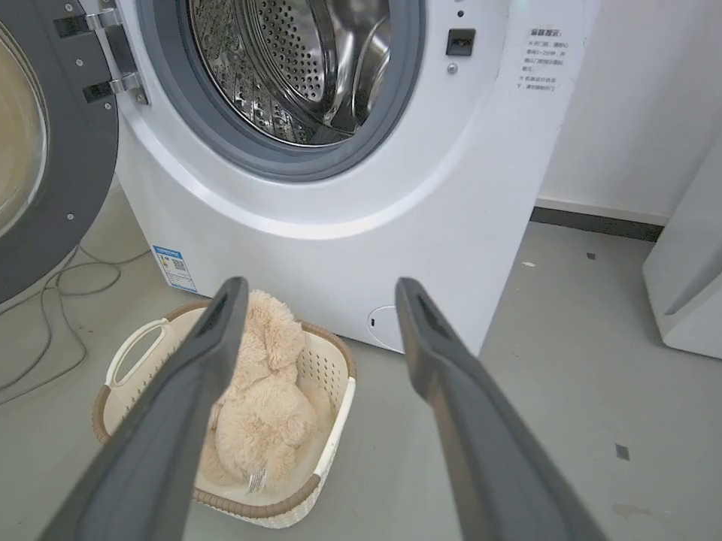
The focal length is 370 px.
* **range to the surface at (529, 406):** 59.6 centimeters.
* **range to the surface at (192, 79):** 47.2 centimeters.
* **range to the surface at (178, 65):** 44.7 centimeters.
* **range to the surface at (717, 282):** 57.0 centimeters.
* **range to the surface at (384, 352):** 65.7 centimeters.
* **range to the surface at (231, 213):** 54.0 centimeters.
